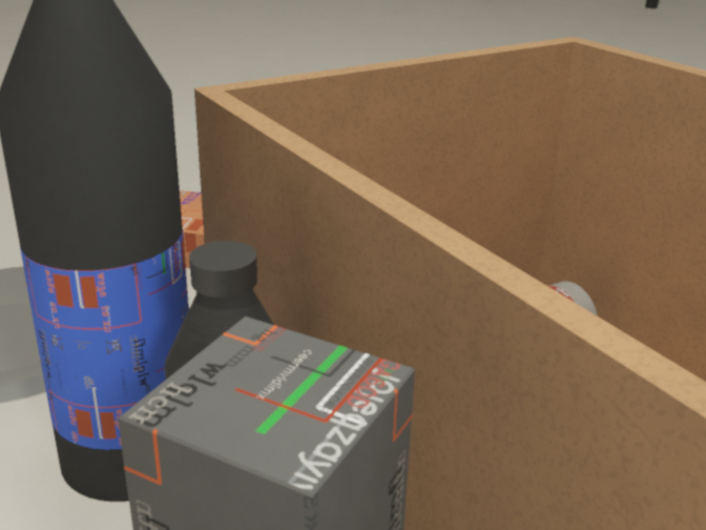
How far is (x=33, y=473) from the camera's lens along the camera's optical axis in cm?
50.0

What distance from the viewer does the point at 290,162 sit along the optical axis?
386 millimetres

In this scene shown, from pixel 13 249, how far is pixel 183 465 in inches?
24.25

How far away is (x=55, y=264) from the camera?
41.0 centimetres

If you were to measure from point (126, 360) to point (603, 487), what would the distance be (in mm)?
274

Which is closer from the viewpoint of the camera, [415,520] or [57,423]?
[415,520]

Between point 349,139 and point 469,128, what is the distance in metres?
0.099

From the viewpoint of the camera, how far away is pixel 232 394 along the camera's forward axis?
24.3 cm

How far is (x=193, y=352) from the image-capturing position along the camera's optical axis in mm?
364

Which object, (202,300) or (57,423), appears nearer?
(202,300)

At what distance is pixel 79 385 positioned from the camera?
1.455ft

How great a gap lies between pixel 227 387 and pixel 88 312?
20.2 cm

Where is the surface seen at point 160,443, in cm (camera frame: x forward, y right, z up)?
(22.8, -5.4, -5.0)

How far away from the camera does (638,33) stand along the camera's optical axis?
1705 mm

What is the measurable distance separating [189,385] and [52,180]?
187 millimetres

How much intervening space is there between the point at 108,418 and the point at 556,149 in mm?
386

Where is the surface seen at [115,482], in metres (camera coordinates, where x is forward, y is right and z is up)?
(0.474, -0.139, -0.127)

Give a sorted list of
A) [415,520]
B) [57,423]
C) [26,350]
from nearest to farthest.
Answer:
[415,520] → [57,423] → [26,350]

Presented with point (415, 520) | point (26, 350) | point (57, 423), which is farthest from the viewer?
point (26, 350)

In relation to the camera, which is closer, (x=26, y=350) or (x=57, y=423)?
(x=57, y=423)

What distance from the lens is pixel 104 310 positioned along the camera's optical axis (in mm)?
422

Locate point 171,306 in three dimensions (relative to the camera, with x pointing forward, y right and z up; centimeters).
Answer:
(44.8, -10.0, -2.3)

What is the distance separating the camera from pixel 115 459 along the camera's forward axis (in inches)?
18.36
